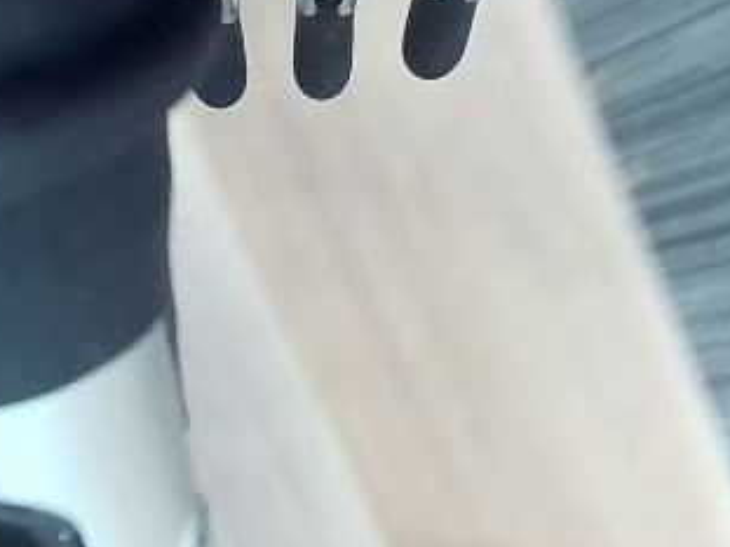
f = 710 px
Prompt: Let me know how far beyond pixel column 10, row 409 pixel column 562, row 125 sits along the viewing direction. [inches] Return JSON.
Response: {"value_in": 20.9}

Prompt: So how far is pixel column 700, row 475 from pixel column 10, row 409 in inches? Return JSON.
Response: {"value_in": 26.9}

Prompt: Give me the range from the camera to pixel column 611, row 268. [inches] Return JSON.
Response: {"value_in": 24.3}

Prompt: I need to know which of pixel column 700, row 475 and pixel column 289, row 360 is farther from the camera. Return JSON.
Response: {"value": "pixel column 700, row 475"}

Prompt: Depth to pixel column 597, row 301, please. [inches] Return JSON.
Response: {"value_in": 24.9}

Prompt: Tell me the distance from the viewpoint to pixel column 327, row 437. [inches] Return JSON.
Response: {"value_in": 11.5}

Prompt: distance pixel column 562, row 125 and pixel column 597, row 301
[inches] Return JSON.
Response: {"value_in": 5.9}

